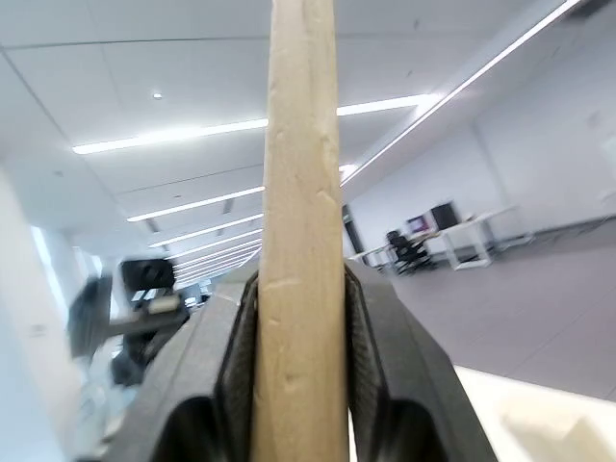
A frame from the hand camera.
From the lens, the spot at pixel (324, 409) is about 6 cm away.
The leg at (300, 241) has a depth from the camera of 7 cm.
The range from the camera to the spot at pixel (315, 347) is 7 cm.
The distance between the camera and the spot at pixel (266, 207) comes out to 8 cm.
Measured in 3D, the distance from the leg at (300, 241) to the spot at pixel (248, 293) is 2 cm.
